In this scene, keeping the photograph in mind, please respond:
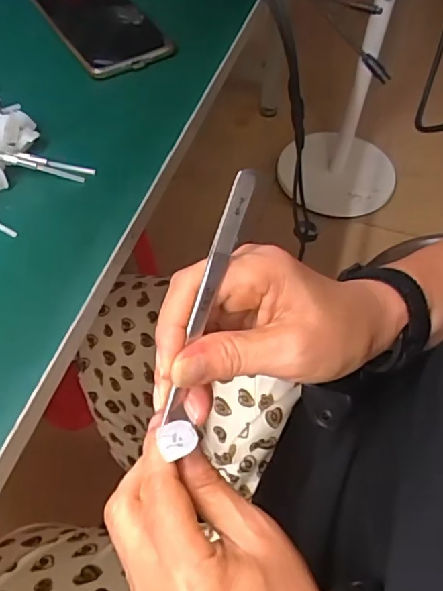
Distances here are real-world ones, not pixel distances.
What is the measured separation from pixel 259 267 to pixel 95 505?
2.315ft

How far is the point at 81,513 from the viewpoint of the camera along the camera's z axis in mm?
827

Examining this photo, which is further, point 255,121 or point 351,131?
point 255,121

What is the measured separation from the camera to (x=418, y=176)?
52.12 inches

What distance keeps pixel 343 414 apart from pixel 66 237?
20.6cm

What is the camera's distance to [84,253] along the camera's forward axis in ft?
1.061

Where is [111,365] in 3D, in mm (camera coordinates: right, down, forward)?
(-121, 76, 591)

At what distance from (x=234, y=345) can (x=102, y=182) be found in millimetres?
169

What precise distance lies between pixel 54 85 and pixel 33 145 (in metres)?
0.084

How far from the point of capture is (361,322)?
0.274 metres

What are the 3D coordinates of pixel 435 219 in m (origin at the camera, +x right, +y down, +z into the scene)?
(0.512, -0.185, 1.285)

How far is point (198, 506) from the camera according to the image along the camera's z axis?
264 mm

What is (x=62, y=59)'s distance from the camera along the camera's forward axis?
426mm

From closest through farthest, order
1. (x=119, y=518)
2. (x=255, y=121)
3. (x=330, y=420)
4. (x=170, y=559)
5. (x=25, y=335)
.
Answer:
(x=170, y=559) → (x=119, y=518) → (x=25, y=335) → (x=330, y=420) → (x=255, y=121)

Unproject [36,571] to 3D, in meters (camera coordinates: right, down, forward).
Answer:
(-0.153, 0.227, 0.454)

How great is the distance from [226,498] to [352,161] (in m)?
1.238

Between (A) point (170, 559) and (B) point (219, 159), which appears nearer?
(A) point (170, 559)

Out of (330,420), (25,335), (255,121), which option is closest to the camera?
(25,335)

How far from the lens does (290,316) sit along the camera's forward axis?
25.9 centimetres

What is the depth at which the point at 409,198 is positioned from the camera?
1.294 metres

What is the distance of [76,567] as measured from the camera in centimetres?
45.1

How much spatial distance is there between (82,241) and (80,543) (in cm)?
29.1

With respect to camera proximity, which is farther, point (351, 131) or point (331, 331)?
point (351, 131)
